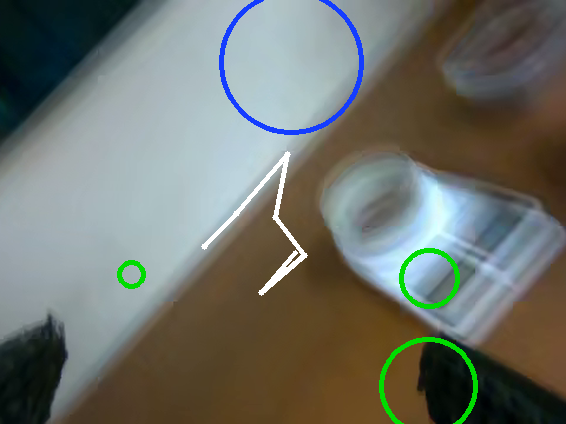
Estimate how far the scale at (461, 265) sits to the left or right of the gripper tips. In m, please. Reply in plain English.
Maybe 0.217m to the right.

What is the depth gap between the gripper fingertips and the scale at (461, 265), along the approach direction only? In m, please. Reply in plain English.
Still 0.256m.

